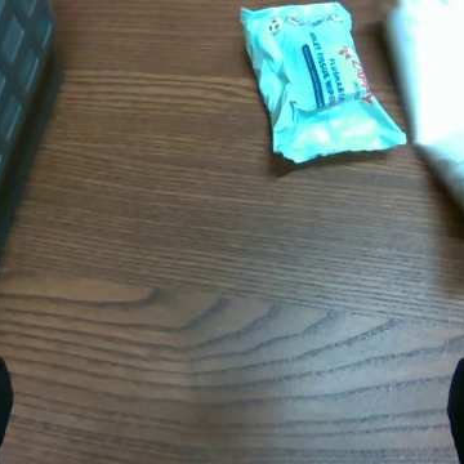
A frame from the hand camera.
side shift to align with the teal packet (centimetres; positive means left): -6.5
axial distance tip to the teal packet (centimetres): 18.4
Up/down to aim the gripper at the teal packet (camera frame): up
